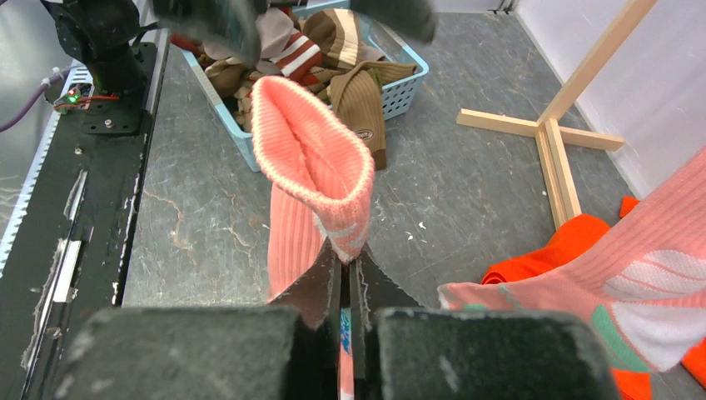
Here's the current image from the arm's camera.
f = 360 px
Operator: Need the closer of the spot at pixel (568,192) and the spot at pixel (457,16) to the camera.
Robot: the spot at pixel (568,192)
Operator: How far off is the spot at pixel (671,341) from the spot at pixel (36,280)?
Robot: 54.8 centimeters
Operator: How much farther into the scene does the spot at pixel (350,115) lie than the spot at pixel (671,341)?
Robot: 23.6 centimeters
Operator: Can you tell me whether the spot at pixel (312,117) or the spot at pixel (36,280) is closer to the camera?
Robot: the spot at pixel (312,117)
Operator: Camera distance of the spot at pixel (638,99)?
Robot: 56.1 centimeters
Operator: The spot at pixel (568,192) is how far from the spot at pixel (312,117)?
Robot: 46.1 centimeters
